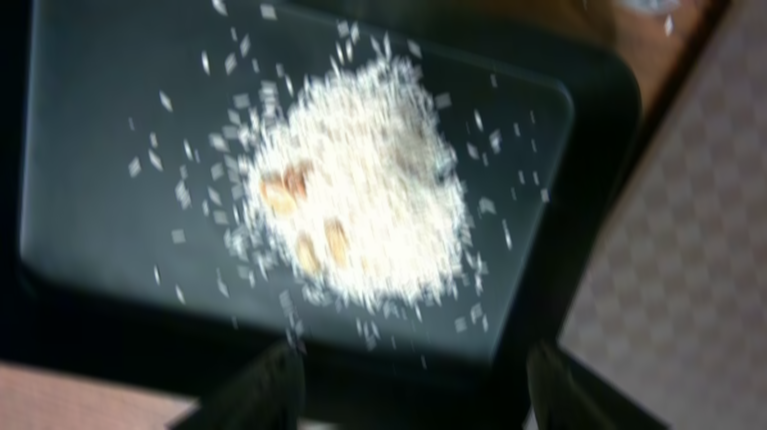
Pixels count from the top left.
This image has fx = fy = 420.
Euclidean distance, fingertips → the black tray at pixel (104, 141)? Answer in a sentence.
Distance from the claw tips to the black tray at pixel (104, 141) is estimated at 18.7 cm.
